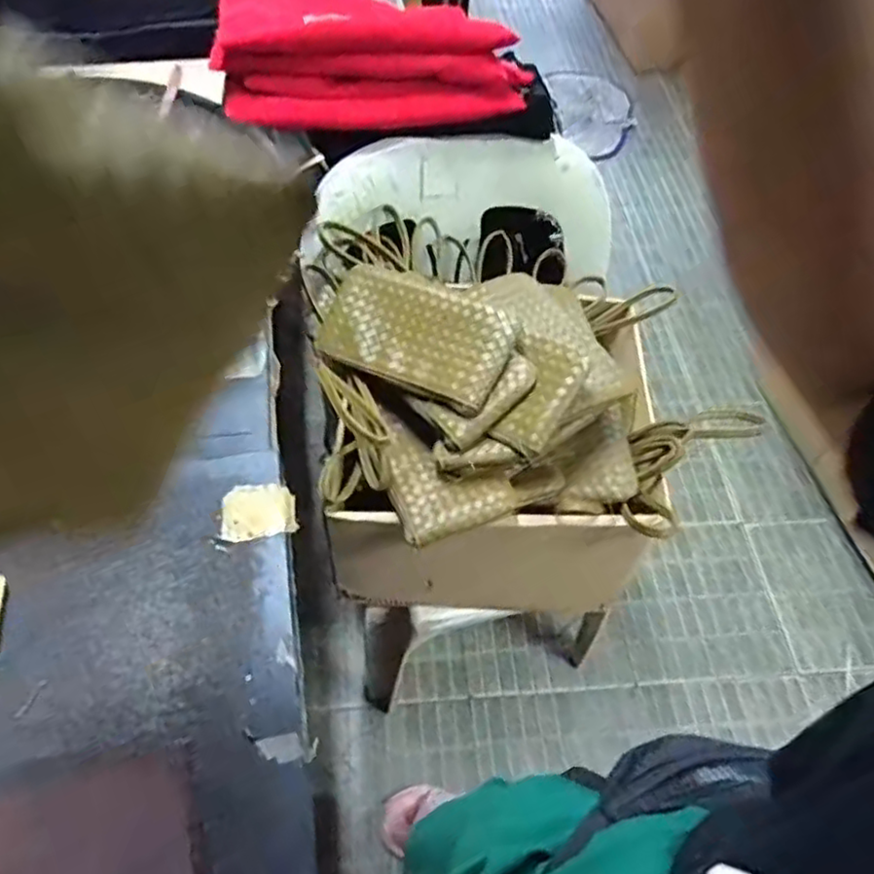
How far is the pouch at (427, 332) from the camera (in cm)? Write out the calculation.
Edges: (330, 298), (503, 370)
True span: about 18.7 cm
Span in pixels = sqrt((503 - 330)^2 + (370 - 298)^2) = 187 px
Focal length: about 670 px
Distance from the camera = focal length * true span / span in pixels = 670 * 18.7 / 187 = 67.0 cm
